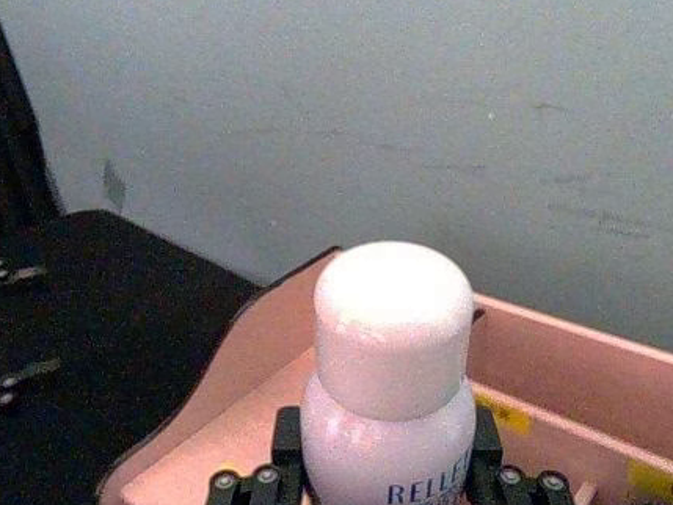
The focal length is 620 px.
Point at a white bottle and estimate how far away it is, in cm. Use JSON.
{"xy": [388, 402], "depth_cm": 12.2}
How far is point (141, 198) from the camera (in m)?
0.775
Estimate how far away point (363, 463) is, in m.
0.127
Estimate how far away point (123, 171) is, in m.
0.783
